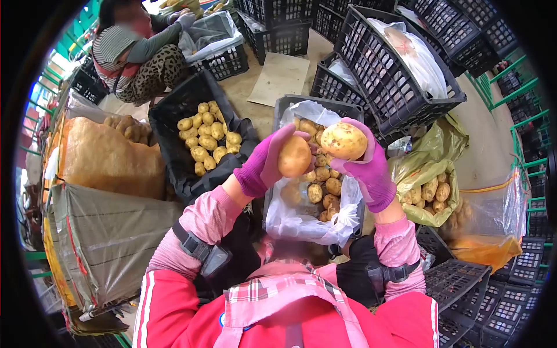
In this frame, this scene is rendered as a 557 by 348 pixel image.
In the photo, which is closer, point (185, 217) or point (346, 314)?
point (346, 314)

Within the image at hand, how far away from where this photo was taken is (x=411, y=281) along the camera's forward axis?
246 mm

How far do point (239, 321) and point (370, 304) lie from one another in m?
0.377

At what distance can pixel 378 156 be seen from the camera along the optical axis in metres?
0.256

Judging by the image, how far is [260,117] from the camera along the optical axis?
88.2cm

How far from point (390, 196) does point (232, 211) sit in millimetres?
266

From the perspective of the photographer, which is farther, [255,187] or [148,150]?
[148,150]

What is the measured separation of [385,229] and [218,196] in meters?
0.299

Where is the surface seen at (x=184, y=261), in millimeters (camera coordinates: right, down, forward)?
(-176, 127, 250)

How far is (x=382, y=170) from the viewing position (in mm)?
250

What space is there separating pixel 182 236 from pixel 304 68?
105.4cm

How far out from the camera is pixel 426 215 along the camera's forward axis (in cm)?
48.3

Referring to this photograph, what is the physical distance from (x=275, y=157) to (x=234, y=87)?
857 millimetres

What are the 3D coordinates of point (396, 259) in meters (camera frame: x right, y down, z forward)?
(0.206, 0.135, 0.269)

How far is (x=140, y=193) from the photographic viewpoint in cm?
54.2

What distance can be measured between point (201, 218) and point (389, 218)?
0.326 metres

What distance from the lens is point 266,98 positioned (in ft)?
2.905

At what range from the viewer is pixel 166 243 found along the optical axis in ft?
0.819

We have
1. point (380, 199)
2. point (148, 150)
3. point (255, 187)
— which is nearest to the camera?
point (380, 199)

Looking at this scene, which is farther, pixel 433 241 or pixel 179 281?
pixel 433 241

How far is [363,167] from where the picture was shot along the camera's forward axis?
0.825 feet

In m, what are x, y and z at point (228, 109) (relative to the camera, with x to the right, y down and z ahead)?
(-0.216, -0.289, 0.589)

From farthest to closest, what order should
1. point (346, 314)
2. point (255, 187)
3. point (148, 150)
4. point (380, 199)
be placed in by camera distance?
point (148, 150) > point (255, 187) > point (380, 199) > point (346, 314)
